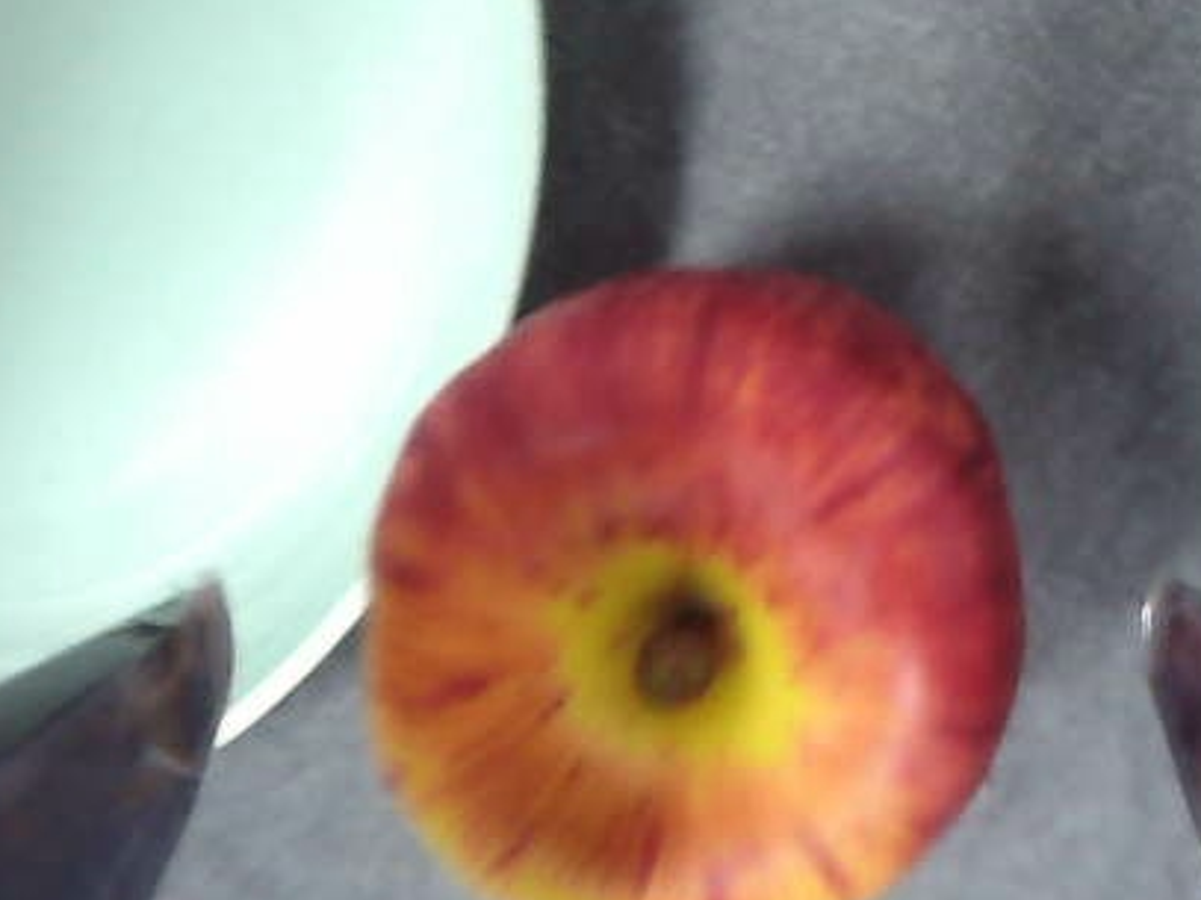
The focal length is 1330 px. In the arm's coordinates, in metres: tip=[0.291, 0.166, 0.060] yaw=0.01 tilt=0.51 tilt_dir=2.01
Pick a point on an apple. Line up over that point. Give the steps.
Apple: pixel (697, 609)
Where the gripper would land: (698, 618)
Error right in the image ≈ 0.003 m
Error up in the image ≈ 0.002 m
Image right, in the arm's axes = (cos(yaw), sin(yaw)) = (cos(0.01), sin(0.01)) = (1.000, 0.010)
Image up, in the arm's axes = (-sin(yaw), cos(yaw)) = (-0.010, 1.000)
Move = error right × image right + error up × image up = 0.003 × (1.000, 0.010) + 0.002 × (-0.010, 1.000) = (0.003, 0.002) m
Target = tip + move = (0.291, 0.166) + (0.003, 0.002) = (0.294, 0.168) m
Distance to move = √(0.003² + 0.002²) = 0.004 m
Lined up already (within 0.02 m)? 0.004 < 0.02, so yes
